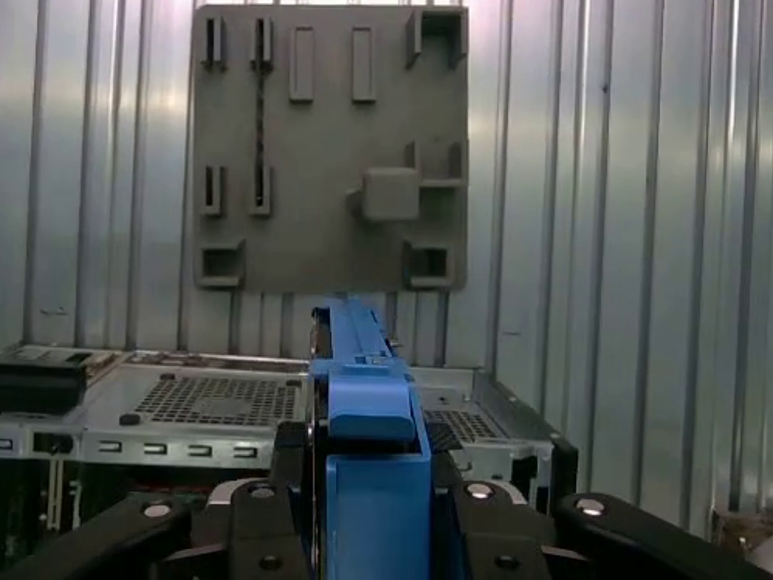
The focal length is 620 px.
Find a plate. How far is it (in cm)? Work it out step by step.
Position in the image: (333, 146)
Edge pixels: (192, 149), (468, 149)
Apparent span = 468 - 192 = 276 px
True span ~ 20.5 cm
Distance = focal length * true span / apparent span = 620 * 20.5 / 276 = 46.1 cm
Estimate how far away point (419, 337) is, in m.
0.477
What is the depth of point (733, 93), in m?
0.481
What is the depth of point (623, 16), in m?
0.481
